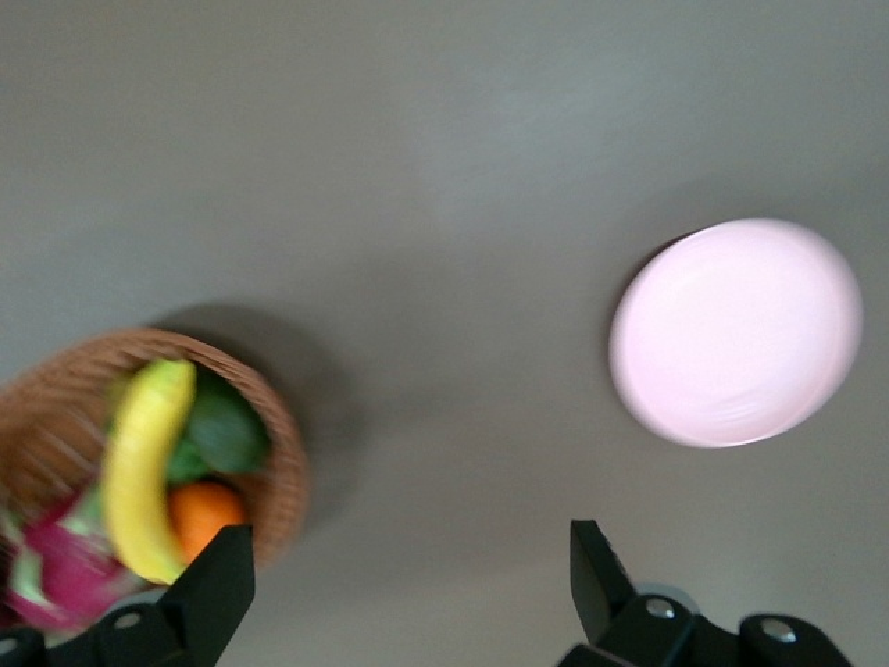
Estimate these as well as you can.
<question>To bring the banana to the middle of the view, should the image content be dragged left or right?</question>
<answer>Right</answer>
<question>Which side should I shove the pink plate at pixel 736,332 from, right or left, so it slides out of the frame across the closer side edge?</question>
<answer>Left</answer>
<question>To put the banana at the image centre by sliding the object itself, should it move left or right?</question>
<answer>Right</answer>
